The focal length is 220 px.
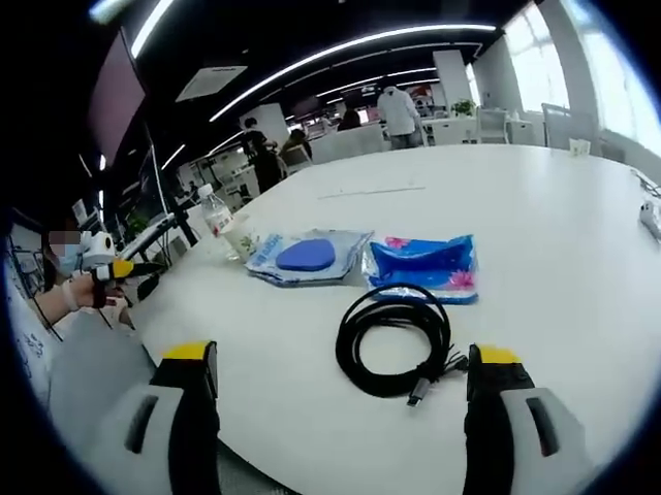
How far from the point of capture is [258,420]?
0.481ft

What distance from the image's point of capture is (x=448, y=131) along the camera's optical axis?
2.411 metres

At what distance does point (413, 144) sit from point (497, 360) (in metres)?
2.953

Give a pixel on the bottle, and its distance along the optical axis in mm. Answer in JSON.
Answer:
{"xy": [217, 219], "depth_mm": 397}

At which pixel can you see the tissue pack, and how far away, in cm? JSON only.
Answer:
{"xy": [423, 266], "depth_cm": 24.4}

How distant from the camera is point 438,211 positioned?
0.370 meters

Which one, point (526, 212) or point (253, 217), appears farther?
point (253, 217)

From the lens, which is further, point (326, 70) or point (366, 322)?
point (326, 70)

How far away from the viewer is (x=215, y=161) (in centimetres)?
436.7

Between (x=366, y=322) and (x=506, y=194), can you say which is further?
(x=506, y=194)

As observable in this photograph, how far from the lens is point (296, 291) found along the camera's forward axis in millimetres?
296

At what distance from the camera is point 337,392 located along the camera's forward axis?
0.530ft

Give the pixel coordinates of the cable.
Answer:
(398,340)

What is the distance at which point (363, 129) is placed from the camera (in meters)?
1.104

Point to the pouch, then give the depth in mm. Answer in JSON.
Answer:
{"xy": [308, 255], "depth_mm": 347}

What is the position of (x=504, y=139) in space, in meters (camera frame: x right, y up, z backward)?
(2.191, 1.491, -2.006)

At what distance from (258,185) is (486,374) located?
3.935 metres

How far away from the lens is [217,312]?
11.91 inches

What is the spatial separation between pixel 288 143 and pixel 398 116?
1498 mm

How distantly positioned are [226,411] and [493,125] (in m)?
3.363

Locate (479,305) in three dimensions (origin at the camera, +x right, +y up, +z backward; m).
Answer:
(0.143, -0.056, -0.187)
